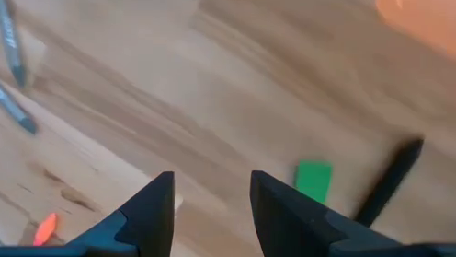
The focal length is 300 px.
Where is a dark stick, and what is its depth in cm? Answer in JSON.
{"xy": [389, 182], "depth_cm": 17.9}
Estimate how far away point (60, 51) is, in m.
0.217
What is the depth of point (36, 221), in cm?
24.9
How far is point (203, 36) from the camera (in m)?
0.192
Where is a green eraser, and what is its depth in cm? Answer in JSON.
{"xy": [313, 181], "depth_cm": 18.9}
